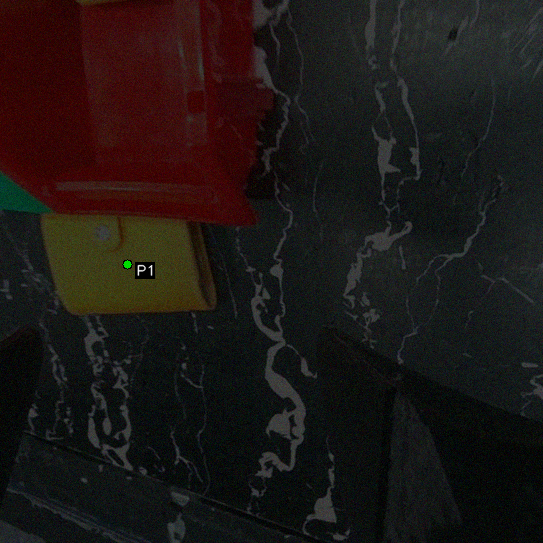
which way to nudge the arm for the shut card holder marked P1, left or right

My answer: left.

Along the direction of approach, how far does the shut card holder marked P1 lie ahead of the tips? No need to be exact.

About 11cm, forward only.

